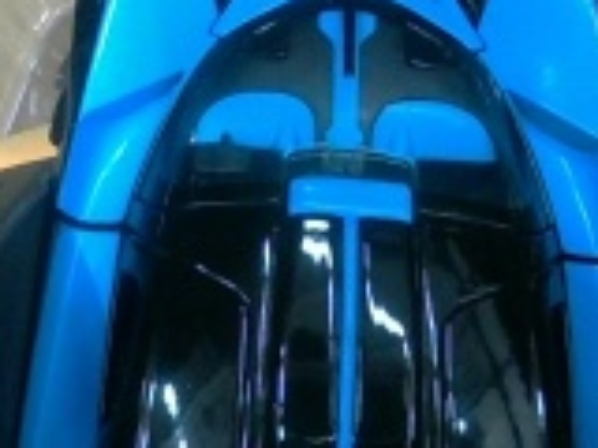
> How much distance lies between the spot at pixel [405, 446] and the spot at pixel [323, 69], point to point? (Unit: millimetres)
My estimate is 40 millimetres.
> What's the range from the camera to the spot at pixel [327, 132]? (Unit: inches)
Its depth is about 3.4 inches.
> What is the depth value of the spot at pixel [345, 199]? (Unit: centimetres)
I'd say 8.4 centimetres.
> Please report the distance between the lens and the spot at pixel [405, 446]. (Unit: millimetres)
78 millimetres, roughly.
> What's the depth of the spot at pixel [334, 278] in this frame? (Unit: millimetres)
Approximately 82 millimetres.
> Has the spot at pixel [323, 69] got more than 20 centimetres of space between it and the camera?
no
